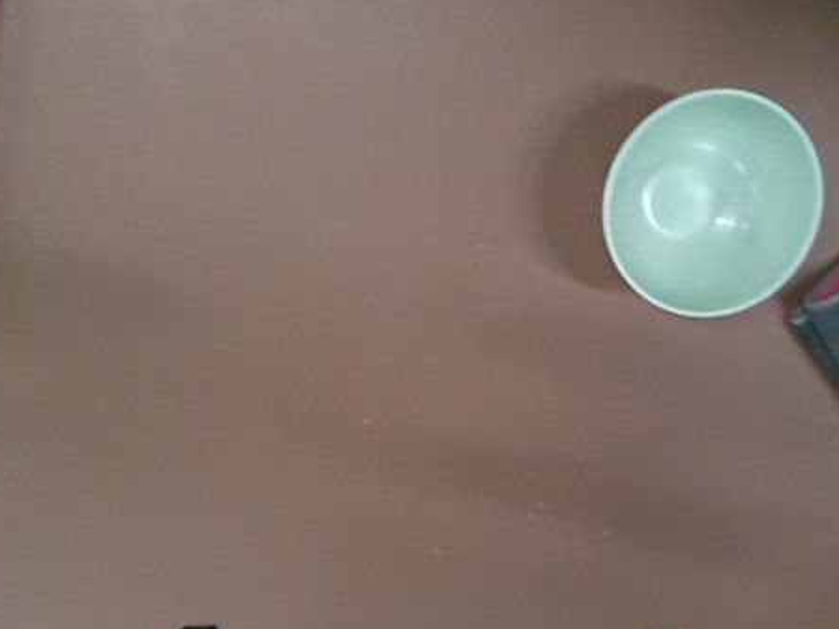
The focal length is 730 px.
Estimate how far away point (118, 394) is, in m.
0.46
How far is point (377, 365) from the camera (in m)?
0.46
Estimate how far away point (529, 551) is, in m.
0.51
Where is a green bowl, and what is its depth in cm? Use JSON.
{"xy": [714, 203], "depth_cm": 43.0}
